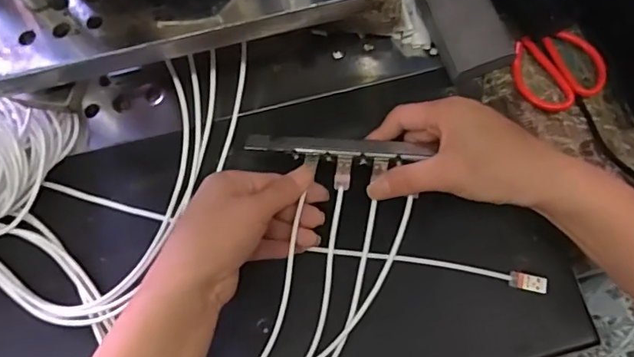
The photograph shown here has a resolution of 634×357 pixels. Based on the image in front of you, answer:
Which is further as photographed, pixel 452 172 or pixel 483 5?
pixel 483 5

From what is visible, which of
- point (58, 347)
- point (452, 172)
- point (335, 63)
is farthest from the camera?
point (335, 63)

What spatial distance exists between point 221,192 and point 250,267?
0.255 ft

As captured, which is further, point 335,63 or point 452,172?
point 335,63

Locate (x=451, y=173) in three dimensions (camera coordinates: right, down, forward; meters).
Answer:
(0.098, -0.003, 0.369)

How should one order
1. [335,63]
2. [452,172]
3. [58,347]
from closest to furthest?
[452,172] < [58,347] < [335,63]

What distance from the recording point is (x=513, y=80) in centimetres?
45.3

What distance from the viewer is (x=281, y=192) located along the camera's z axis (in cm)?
39.4

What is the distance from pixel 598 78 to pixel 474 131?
0.170 meters

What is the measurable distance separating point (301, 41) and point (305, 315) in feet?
0.854

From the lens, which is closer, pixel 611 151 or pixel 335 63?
pixel 611 151

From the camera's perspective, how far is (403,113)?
406 millimetres

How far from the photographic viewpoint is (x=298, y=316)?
396mm

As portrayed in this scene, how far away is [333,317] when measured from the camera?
1.295ft

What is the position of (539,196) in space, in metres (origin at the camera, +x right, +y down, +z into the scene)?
(0.155, 0.012, 0.351)

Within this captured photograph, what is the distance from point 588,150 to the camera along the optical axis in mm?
427

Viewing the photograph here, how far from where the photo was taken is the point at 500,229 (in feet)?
1.389

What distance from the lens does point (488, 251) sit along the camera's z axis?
414 mm

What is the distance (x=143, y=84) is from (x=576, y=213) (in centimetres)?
39.5

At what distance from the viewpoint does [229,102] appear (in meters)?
0.449

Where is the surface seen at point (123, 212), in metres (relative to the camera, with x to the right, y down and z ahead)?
(-0.165, 0.028, 0.450)

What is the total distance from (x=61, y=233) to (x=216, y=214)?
0.176 metres

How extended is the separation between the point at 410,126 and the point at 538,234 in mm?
137
